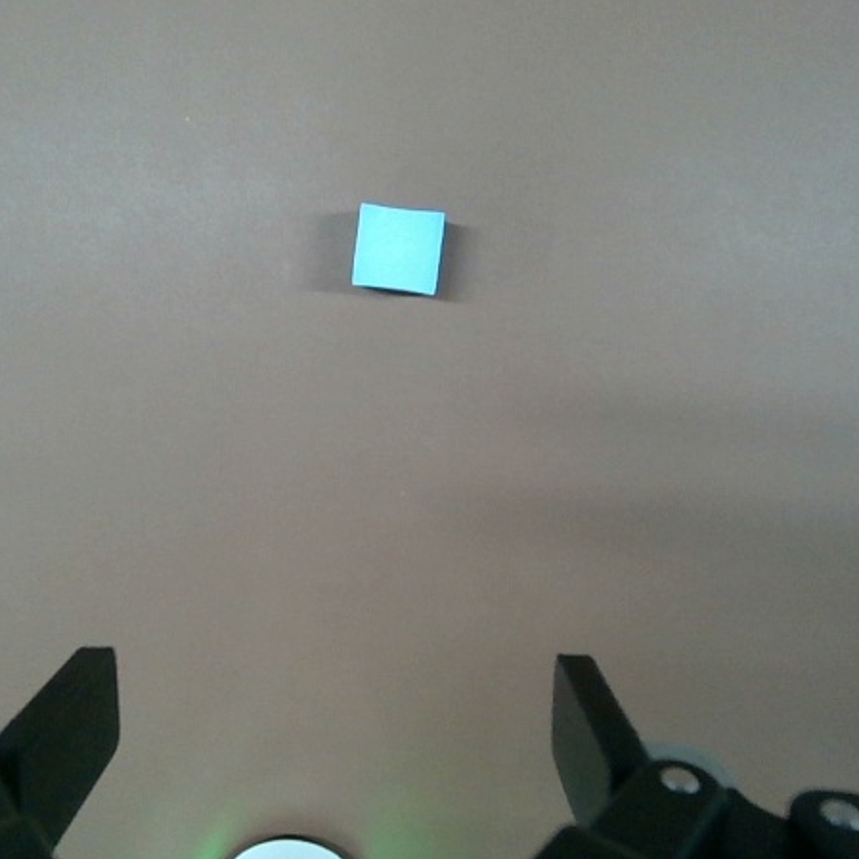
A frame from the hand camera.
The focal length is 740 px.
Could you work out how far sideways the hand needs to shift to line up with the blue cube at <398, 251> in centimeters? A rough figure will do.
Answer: 2 cm right.
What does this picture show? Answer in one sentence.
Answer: A light blue cube sits on a plain brownish-grey surface, with two black gripper fingers and part of a white round object at the bottom edge.
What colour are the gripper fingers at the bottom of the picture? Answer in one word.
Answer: Black
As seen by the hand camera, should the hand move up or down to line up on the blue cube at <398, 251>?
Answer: Up.
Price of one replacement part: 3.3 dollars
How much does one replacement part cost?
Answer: One replacement part costs 3.3 dollars.
